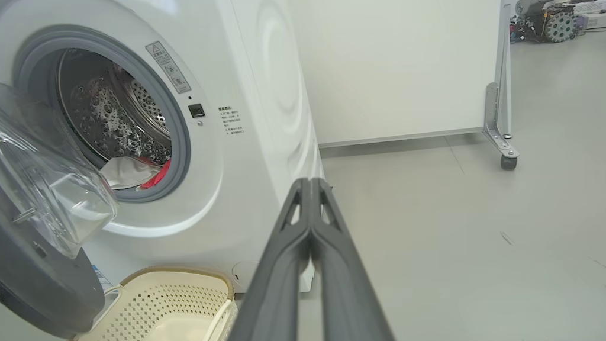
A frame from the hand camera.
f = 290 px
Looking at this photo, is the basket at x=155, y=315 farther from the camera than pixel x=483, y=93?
No
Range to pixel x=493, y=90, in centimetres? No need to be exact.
Approx. 92 centimetres
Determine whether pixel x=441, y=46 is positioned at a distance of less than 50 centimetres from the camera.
No
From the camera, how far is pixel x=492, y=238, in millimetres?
Approx. 684 millimetres
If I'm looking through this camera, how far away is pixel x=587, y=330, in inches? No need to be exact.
Approx. 18 inches
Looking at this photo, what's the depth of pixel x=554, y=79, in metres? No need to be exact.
Approx. 1.42 metres
